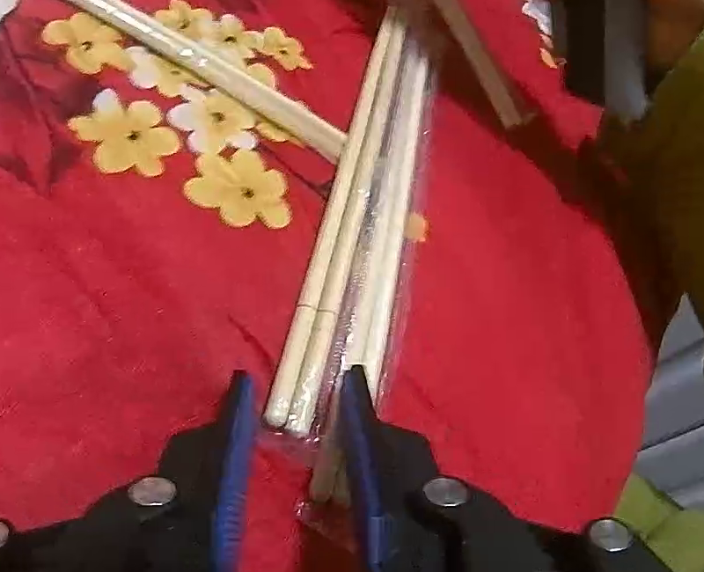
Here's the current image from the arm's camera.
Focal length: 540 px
Q1. Quick one: depth of the spot at (337, 305)? (Unit: millimetres) Number only.
A1. 140

Q2. is the spot at (77, 183) behind the spot at (362, 43) depth-wise
(Y/N)
A2. N

Q3. How far away does the spot at (217, 170) sit from the point where this was shot? (Unit: millimetres) Number only.
A3. 142

